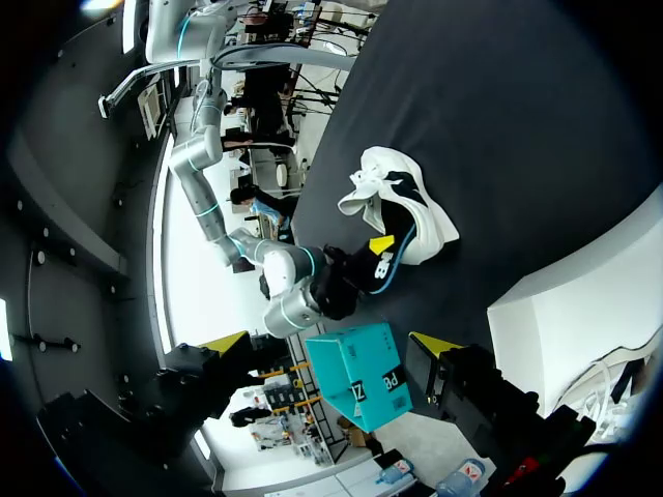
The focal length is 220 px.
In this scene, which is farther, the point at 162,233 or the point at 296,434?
the point at 162,233

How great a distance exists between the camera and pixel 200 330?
9.057ft

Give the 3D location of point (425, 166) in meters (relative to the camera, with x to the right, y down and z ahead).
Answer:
(0.183, -0.168, 0.368)

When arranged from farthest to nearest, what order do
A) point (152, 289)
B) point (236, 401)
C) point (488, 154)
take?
point (236, 401), point (152, 289), point (488, 154)

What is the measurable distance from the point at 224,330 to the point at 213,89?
3126mm

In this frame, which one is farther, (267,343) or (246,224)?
(246,224)

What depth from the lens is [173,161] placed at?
0.511m

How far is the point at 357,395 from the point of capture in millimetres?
460

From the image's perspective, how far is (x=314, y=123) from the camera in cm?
258.0

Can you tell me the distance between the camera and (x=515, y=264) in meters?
0.236

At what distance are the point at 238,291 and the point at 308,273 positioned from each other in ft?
9.787

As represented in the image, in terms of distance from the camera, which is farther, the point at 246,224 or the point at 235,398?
the point at 246,224

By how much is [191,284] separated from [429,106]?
142.29 inches

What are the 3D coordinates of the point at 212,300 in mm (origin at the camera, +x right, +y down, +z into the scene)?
(-1795, 721, 2976)

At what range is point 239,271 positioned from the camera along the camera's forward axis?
3197 millimetres

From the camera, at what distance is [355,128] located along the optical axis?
0.547 m

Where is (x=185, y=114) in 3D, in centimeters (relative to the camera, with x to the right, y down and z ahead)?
(-345.1, -335.4, 360.0)

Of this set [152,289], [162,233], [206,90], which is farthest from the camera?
[162,233]

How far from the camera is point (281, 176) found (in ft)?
9.409

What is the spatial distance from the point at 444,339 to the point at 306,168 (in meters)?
3.101

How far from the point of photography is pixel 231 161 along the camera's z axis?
12.803ft

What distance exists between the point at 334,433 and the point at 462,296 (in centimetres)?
385.1

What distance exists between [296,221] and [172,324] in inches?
116.09
